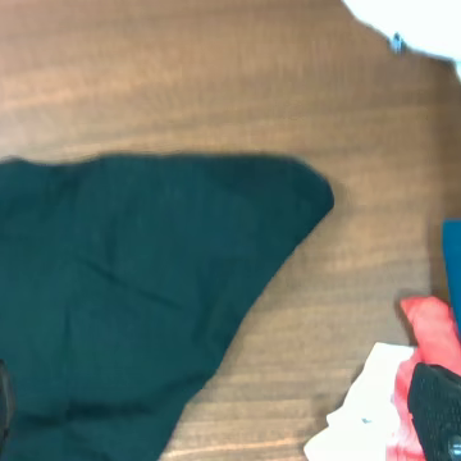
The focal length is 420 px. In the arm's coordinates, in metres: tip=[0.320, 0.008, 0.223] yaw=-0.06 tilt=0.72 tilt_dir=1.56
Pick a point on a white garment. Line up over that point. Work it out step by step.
White garment: pixel (364, 423)
Going straight down, the gripper lands at: (234, 360)
Error right in the picture ≈ 0.093 m
Error up in the picture ≈ -0.043 m
Picture right, in the arm's axes = (cos(yaw), sin(yaw)) = (cos(-0.06), sin(-0.06)) = (0.998, -0.060)
Picture up, in the arm's axes = (-sin(yaw), cos(yaw)) = (0.060, 0.998)
Move = error right × picture right + error up × picture up = 0.093 × (0.998, -0.060) + (-0.043) × (0.060, 0.998) = (0.090, -0.048) m
Target = tip + move = (0.320, 0.008) + (0.090, -0.048) = (0.410, -0.040) m
Length of the move = √(0.090² + (-0.048)²) = 0.102 m
Lined up before the move (within 0.02 m)? 0.102 ≥ 0.02, so no
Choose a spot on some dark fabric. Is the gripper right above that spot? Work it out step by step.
Dark fabric: pixel (85, 270)
Going straight down, the gripper lands at: (234, 360)
Error right in the picture ≈ -0.126 m
Error up in the picture ≈ 0.072 m
Picture right, in the arm's axes = (cos(yaw), sin(yaw)) = (cos(-0.06), sin(-0.06)) = (0.998, -0.060)
Picture up, in the arm's axes = (-sin(yaw), cos(yaw)) = (0.060, 0.998)
Move = error right × picture right + error up × picture up = -0.126 × (0.998, -0.060) + 0.072 × (0.060, 0.998) = (-0.121, 0.079) m
Target = tip + move = (0.320, 0.008) + (-0.121, 0.079) = (0.199, 0.087) m
Length of the move = √((-0.121)² + 0.079²) = 0.145 m
Lined up (within 0.02 m)? 0.145 ≥ 0.02, so no
